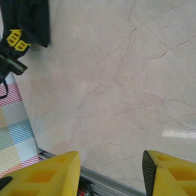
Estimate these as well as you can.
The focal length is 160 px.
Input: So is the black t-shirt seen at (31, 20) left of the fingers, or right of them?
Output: Left.
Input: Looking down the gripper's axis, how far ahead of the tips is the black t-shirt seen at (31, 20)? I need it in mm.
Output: Around 326 mm.
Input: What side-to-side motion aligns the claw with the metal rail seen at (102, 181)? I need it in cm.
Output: Left 1.7 cm.
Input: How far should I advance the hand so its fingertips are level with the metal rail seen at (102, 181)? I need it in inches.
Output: Around 7.5 in.
